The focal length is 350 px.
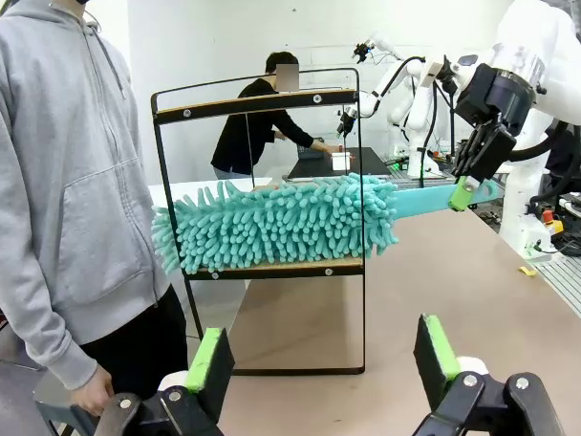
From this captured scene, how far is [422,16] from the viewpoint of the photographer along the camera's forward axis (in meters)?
3.088

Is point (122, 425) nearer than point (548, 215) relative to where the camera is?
Yes

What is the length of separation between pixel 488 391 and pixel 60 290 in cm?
48.5

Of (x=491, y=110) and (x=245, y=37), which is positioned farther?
(x=245, y=37)

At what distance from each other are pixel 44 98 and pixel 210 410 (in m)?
0.425

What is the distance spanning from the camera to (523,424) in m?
0.065

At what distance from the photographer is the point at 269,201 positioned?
0.368 meters

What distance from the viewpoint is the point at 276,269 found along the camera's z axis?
1.252 feet

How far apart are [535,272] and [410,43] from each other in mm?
3374

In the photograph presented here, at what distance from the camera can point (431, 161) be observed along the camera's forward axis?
6.851 ft

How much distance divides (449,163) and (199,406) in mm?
2451

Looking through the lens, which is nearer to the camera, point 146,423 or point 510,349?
point 146,423

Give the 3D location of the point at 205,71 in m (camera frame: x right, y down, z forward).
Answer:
(-0.824, -1.429, 3.108)

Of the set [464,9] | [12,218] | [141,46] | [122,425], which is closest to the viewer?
[122,425]

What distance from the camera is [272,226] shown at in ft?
1.206

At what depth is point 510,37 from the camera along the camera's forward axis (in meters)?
0.347

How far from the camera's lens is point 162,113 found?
12.93 inches

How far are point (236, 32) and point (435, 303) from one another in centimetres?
360.5

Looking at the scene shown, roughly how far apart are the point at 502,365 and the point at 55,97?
68.2 centimetres

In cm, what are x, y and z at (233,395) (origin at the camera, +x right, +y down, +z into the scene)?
(-7.2, 22.0, 39.0)

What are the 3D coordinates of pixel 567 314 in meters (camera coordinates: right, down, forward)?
(0.468, 0.160, 0.437)

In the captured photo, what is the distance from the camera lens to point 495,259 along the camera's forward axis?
654mm

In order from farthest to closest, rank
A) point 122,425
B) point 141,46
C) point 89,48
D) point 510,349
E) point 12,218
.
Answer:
point 141,46 > point 89,48 > point 510,349 > point 12,218 > point 122,425
